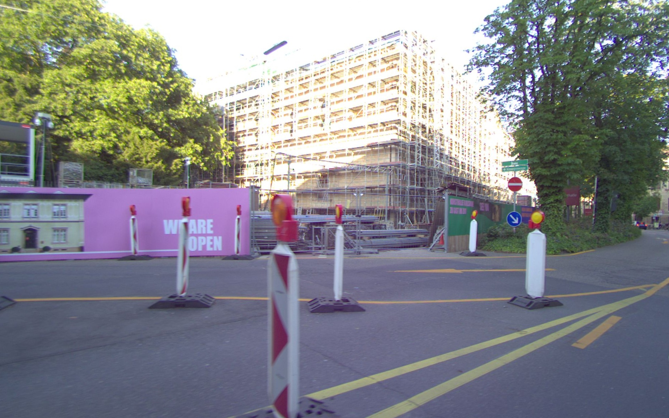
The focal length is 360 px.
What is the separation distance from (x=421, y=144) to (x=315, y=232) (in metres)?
25.9

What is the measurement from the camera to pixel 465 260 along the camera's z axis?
10.3 meters

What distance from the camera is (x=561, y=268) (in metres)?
9.29

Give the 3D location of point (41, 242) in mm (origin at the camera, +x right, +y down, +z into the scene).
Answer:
(-8172, 901, 10115)

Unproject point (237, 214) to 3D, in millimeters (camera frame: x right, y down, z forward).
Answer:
(-2822, 166, 10477)

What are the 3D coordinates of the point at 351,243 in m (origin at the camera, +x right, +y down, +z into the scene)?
(0.59, 1.16, 12.31)

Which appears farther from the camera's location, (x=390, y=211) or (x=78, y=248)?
(x=390, y=211)

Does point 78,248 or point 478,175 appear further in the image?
point 478,175

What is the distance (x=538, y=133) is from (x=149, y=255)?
14.9 m

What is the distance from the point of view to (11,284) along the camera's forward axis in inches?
240

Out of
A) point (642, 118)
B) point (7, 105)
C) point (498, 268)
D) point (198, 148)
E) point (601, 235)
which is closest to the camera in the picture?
point (498, 268)

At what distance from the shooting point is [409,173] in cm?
3836

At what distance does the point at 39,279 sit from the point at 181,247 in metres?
3.45

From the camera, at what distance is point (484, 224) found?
661 inches

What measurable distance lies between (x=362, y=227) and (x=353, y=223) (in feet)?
3.64

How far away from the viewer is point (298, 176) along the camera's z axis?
44329mm

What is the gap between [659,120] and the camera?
2481 centimetres

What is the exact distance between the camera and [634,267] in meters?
9.77

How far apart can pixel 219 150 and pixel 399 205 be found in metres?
23.6

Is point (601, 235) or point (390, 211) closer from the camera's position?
point (601, 235)

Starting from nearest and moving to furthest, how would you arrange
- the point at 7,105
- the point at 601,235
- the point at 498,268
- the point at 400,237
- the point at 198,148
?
the point at 498,268 → the point at 400,237 → the point at 601,235 → the point at 7,105 → the point at 198,148

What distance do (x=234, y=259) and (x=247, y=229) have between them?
1335 millimetres

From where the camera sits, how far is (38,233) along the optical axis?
398 inches
